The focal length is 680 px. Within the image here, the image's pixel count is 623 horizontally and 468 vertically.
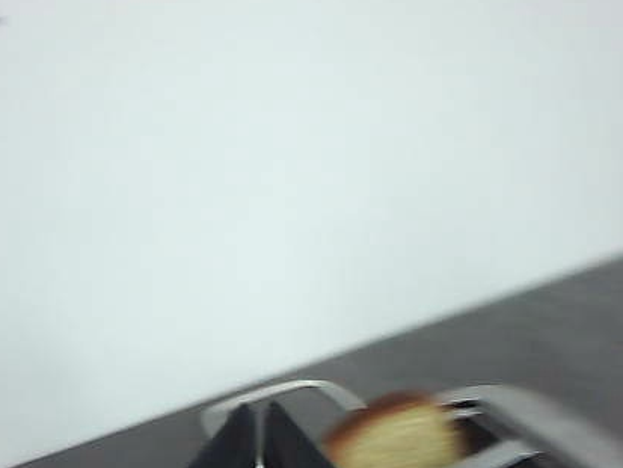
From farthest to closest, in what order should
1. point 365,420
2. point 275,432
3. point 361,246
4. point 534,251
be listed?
1. point 534,251
2. point 361,246
3. point 365,420
4. point 275,432

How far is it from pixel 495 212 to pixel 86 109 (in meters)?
0.608

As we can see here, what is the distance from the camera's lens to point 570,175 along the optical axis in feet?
3.564

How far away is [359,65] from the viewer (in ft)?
2.743

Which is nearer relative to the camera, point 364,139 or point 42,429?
point 42,429

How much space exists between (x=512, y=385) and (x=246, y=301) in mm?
341

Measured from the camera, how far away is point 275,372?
90.3 centimetres

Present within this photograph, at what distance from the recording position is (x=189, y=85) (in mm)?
734

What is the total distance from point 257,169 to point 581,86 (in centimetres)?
52.9

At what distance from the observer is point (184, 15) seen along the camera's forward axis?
0.714 metres

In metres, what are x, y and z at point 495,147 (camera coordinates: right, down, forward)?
(0.256, -0.121, 0.988)

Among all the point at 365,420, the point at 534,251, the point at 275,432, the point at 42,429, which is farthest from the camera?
the point at 534,251

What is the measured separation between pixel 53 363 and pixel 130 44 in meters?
0.356

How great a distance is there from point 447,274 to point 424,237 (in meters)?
0.079

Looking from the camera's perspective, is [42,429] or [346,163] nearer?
[42,429]

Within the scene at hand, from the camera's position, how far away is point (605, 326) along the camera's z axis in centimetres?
97.7

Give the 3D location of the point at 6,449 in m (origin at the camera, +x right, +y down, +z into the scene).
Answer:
(-0.343, 0.242, 0.744)

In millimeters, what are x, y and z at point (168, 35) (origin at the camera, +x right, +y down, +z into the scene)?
(-149, -206, 710)

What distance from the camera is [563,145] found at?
3.467ft

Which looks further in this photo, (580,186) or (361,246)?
(580,186)

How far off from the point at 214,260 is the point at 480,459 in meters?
0.431

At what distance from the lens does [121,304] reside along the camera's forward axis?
764 mm

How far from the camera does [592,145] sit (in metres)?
1.089
